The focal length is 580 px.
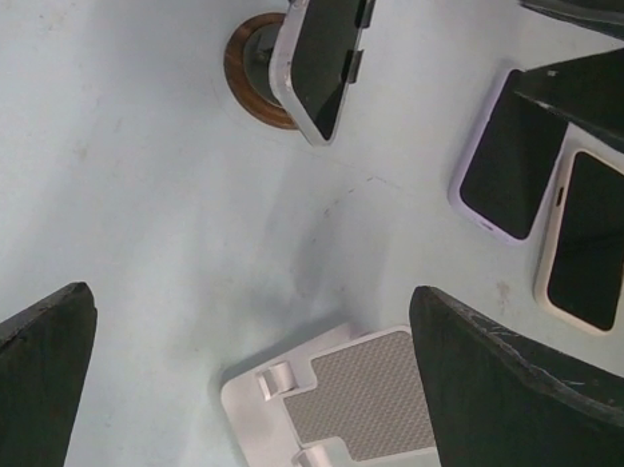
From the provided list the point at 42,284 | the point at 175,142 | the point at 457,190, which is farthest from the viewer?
the point at 457,190

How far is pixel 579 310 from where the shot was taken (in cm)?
47.2

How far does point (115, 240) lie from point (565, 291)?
34.6cm

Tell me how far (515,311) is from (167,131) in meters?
0.297

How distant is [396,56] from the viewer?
0.476 m

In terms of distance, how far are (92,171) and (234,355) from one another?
151mm

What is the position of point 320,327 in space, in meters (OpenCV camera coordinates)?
(0.004, 0.065, 0.396)

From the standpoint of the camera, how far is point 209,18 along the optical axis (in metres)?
0.418

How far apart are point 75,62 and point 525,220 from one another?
35.8 centimetres

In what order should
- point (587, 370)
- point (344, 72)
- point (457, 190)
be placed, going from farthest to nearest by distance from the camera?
point (457, 190)
point (344, 72)
point (587, 370)

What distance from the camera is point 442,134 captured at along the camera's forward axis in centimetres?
47.5

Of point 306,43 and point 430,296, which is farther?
point 306,43

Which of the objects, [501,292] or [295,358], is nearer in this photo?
[295,358]

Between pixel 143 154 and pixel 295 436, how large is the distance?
0.670ft

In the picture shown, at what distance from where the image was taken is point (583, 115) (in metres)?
0.327

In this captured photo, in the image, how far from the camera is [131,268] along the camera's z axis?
0.356 meters

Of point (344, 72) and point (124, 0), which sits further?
point (124, 0)

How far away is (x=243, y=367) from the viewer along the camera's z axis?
0.369 metres

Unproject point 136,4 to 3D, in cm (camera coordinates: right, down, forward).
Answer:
(-12.5, -16.4, 39.9)

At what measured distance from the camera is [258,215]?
397 millimetres

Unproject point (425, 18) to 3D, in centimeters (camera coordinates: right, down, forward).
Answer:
(9.5, -18.3, 49.8)

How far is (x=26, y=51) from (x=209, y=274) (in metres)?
0.191

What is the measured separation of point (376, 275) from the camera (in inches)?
16.62
